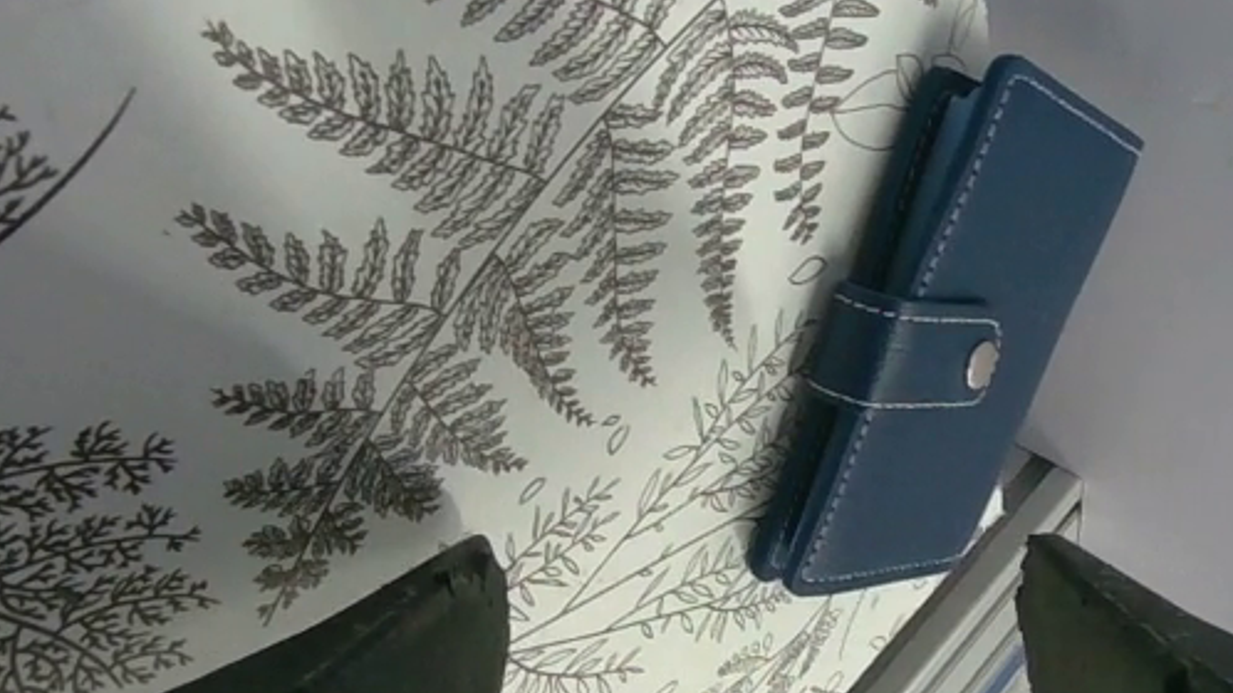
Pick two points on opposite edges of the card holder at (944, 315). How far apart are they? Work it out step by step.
True span ≈ 10.5 cm
Opposite edges: (821, 593), (1048, 76)
Apparent span = √((1048 − 821)² + (593 − 76)²) = 565 px
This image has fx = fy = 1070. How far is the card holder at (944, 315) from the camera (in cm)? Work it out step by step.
Distance from the camera = focal length × true span / apparent span = 1070 × 10.5 / 565 = 19.9 cm
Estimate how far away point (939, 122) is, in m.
0.19
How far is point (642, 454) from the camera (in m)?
0.18
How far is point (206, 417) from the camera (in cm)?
11.8
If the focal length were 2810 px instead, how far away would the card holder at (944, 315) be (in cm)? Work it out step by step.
Distance from the camera = focal length × true span / apparent span = 2810 × 10.5 / 565 = 52.2 cm
